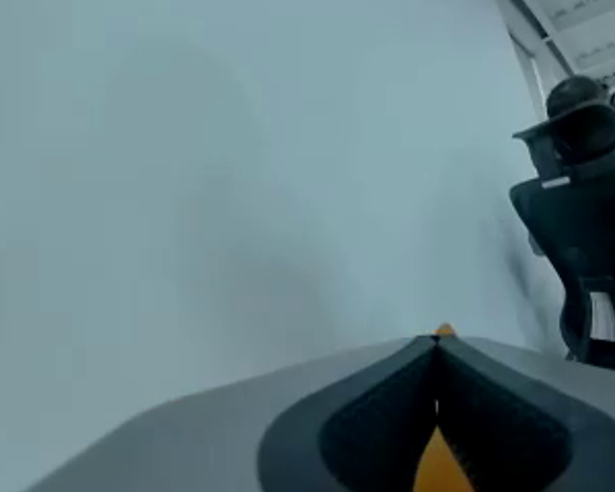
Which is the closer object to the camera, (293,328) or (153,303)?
(153,303)

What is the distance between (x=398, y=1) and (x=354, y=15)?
0.289 metres

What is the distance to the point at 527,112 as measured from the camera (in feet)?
4.595

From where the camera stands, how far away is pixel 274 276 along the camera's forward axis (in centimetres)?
54.4

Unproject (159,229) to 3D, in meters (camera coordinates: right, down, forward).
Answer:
(-0.211, -0.018, 0.463)

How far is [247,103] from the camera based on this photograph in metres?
0.546

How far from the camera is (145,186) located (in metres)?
0.456

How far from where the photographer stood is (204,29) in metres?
0.503

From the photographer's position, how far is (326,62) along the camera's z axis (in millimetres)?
646

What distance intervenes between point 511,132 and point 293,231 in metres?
1.280

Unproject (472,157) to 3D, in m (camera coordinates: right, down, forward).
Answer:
(0.566, -0.306, 0.953)

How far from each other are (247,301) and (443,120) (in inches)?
31.50

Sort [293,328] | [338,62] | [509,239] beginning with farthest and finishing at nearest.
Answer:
[509,239] > [338,62] > [293,328]

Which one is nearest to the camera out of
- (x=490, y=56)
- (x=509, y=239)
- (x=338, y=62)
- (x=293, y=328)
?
(x=293, y=328)

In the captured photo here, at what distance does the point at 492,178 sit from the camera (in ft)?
3.347

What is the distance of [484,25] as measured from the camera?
1243 mm

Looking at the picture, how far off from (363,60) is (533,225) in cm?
75.4

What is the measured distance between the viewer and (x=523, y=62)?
217.1 centimetres

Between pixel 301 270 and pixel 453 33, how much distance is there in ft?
3.885

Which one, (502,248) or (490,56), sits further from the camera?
(490,56)

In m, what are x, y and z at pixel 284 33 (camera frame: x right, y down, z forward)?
(-0.077, -0.438, 0.591)

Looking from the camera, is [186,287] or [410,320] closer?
[186,287]

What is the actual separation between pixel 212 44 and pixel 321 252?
0.427 meters
